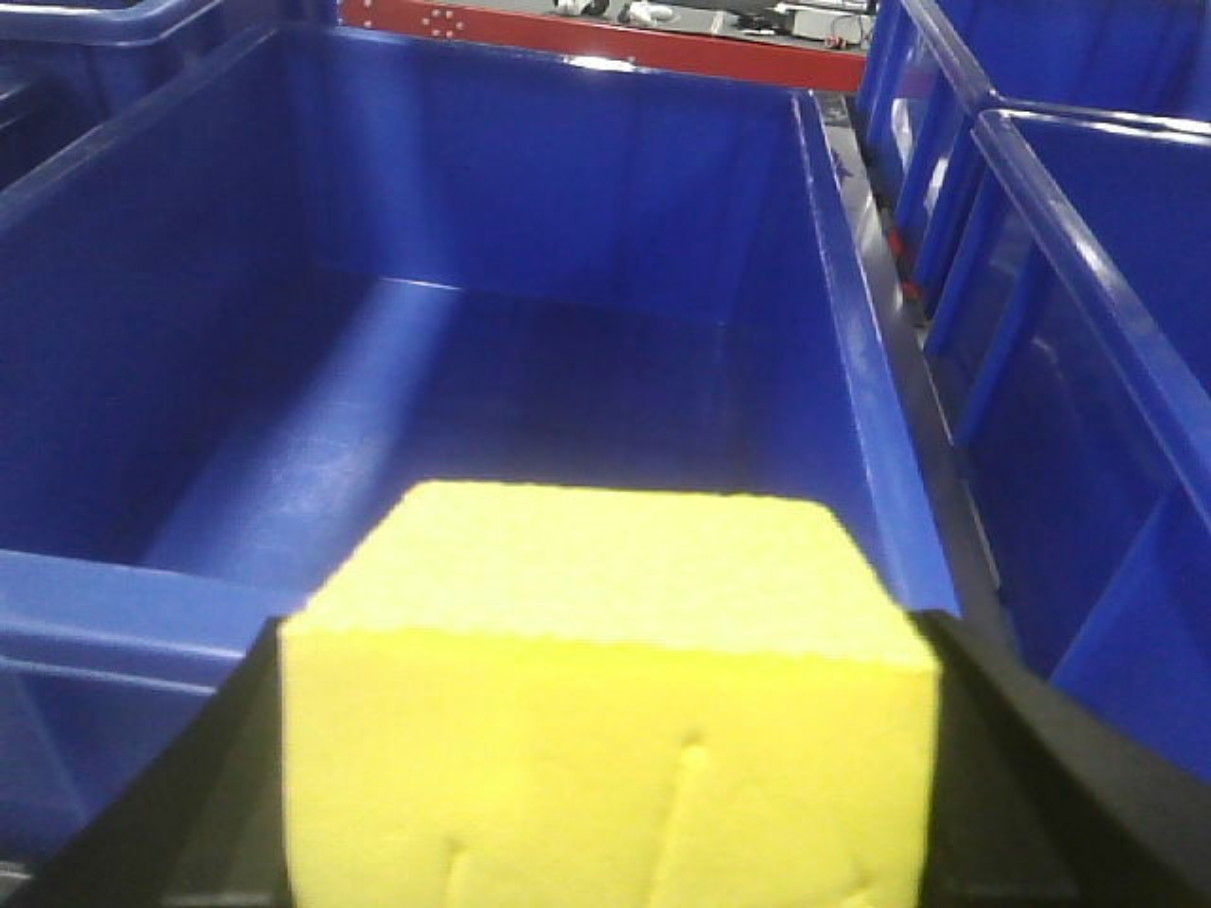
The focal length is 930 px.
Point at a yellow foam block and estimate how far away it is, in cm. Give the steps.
Location: (564, 698)
Edges: (284, 695), (935, 695)
Size in pixels = 935 - 284 = 651 px
Real size ≈ 5.1 cm
Distance = focal length * real size / size in pixels = 930 * 5.1 / 651 = 7.3 cm
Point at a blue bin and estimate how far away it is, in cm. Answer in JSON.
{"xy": [1066, 349], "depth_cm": 45.5}
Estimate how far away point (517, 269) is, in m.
0.670
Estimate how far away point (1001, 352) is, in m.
0.524
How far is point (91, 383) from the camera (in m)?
0.429
